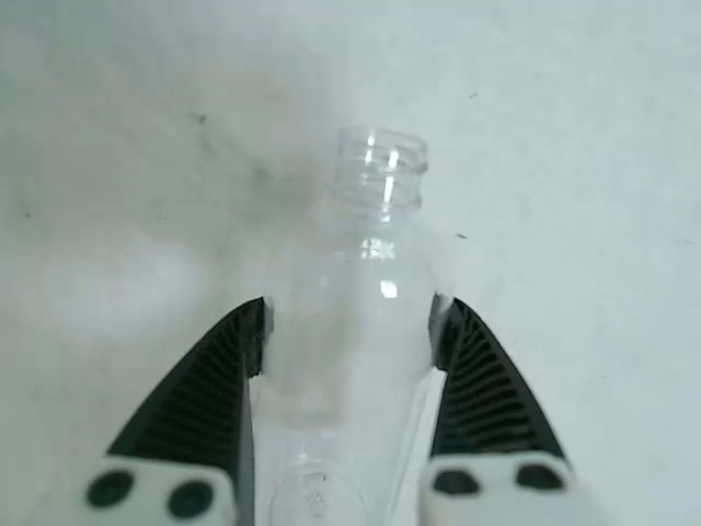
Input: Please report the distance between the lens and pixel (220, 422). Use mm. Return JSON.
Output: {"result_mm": 93}
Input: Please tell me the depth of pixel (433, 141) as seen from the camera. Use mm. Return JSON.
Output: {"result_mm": 138}
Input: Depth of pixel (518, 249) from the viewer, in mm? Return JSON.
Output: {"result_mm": 152}
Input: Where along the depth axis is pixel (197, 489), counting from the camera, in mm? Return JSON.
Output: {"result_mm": 73}
